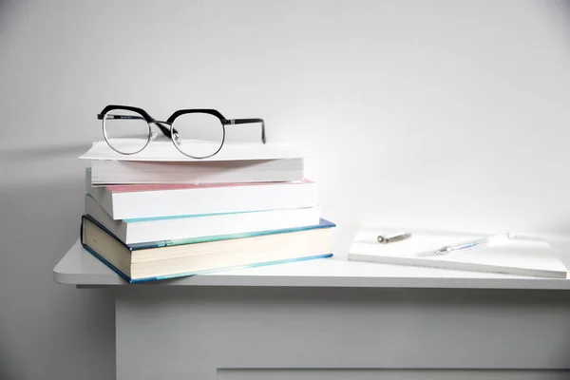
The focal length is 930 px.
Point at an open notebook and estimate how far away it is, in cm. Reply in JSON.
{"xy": [461, 259], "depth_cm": 98.8}
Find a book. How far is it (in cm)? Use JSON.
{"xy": [204, 251], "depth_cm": 93.7}
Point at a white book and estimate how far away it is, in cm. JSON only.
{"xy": [201, 223], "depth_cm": 93.8}
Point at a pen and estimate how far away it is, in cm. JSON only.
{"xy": [474, 243], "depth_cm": 105.4}
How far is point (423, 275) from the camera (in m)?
0.953
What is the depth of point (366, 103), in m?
1.137
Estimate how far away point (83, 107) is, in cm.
112.5
